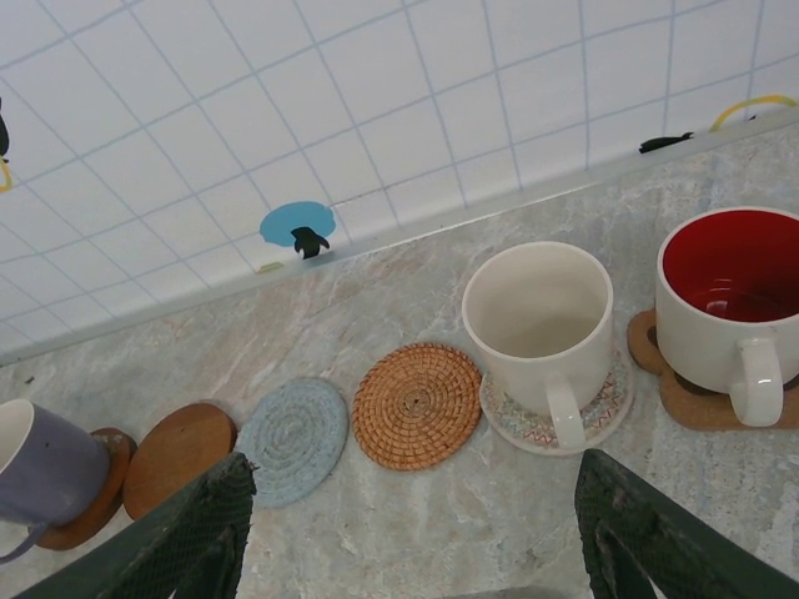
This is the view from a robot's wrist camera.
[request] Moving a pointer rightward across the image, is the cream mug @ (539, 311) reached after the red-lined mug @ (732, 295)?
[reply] no
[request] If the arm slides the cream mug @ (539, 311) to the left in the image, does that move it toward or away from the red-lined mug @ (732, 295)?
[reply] away from
